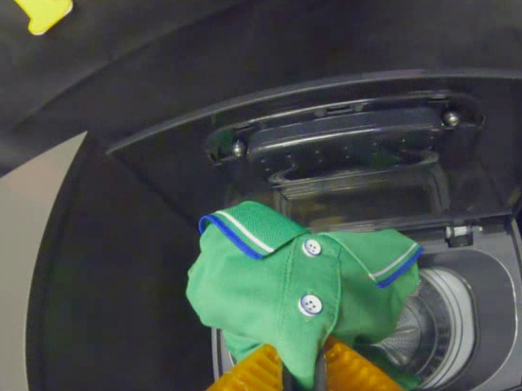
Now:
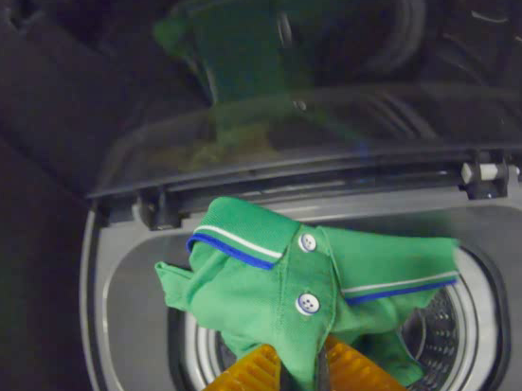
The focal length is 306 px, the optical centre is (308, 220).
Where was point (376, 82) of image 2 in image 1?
[397, 197]
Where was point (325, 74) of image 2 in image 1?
[373, 195]
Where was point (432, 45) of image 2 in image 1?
[425, 182]
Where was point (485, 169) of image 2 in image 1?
[458, 230]
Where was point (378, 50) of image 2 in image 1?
[399, 186]
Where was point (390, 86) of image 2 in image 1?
[404, 198]
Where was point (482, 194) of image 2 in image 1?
[457, 244]
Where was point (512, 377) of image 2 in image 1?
[481, 354]
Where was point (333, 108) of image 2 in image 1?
[375, 207]
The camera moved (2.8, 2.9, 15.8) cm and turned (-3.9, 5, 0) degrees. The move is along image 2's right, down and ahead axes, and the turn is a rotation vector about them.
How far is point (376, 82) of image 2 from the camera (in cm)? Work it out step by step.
Match in image 1: (397, 197)
Lens distortion: too large to triangulate
Depth by eye ≈ 12.5 cm
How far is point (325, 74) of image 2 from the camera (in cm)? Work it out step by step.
Match in image 1: (373, 195)
Lens distortion: too large to triangulate
Depth by eye ≈ 12.1 cm
